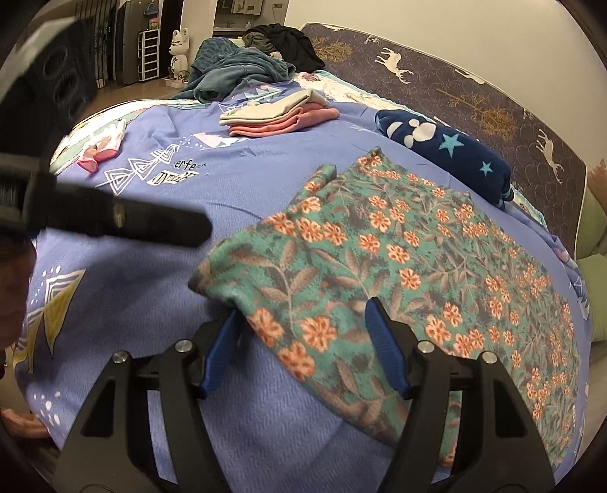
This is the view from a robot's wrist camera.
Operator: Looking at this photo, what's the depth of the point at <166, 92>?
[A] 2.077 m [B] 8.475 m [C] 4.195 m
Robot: [A] 2.077 m
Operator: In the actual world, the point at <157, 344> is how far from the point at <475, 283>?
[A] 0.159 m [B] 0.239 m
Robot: [B] 0.239 m
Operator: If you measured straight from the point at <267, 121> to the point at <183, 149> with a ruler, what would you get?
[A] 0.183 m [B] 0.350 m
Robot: [A] 0.183 m
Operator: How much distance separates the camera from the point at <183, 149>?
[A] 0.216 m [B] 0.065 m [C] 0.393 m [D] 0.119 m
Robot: [C] 0.393 m
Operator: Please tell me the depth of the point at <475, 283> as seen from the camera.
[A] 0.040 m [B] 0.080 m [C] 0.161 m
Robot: [C] 0.161 m
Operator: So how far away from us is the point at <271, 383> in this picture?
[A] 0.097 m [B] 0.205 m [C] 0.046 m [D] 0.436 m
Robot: [A] 0.097 m
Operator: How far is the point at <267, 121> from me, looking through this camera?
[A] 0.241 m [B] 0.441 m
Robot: [B] 0.441 m
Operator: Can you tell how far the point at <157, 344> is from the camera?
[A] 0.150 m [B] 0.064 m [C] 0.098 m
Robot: [C] 0.098 m
